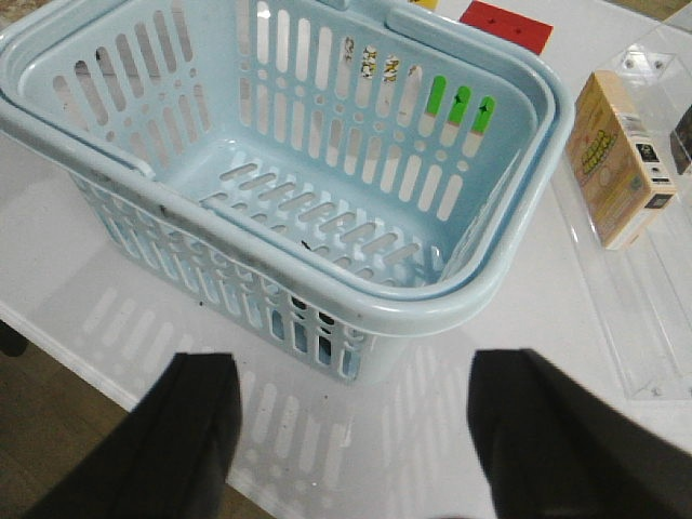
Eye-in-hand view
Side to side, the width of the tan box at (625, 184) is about 0.083 m.
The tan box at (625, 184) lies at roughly 0.464 m from the camera.
